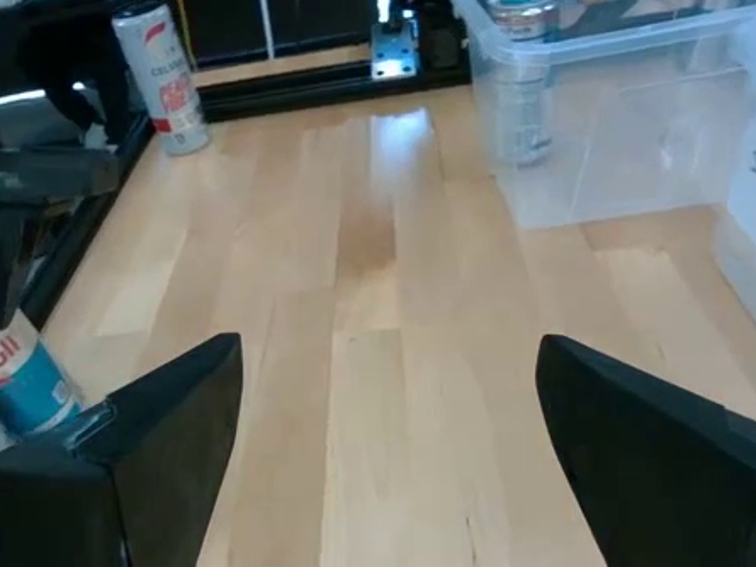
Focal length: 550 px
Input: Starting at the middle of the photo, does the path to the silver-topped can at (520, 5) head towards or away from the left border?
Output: away from
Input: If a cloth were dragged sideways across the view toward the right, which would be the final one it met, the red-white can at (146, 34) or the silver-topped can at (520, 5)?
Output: the silver-topped can
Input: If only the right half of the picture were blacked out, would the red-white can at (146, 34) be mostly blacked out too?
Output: no
